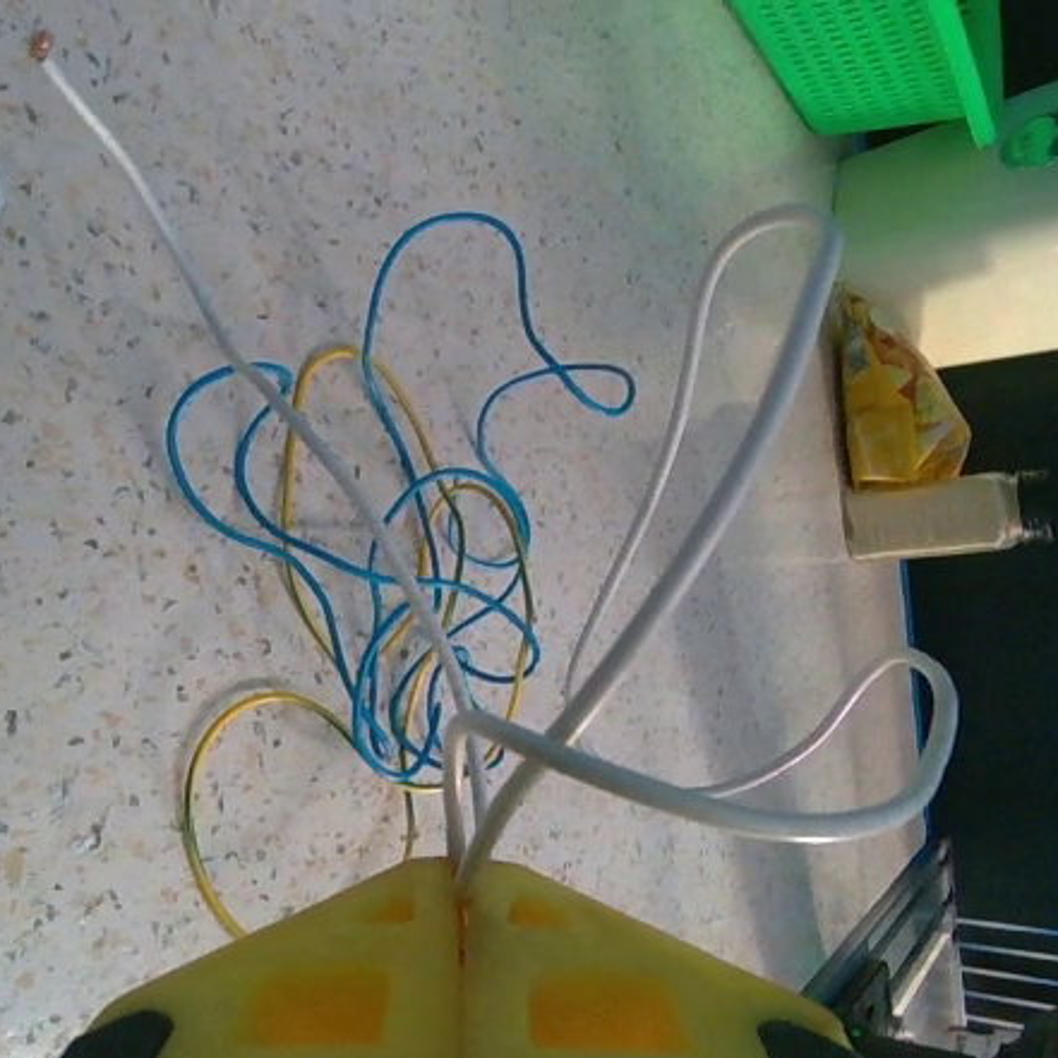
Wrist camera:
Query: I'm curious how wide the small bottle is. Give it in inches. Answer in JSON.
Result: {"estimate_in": 1.6}
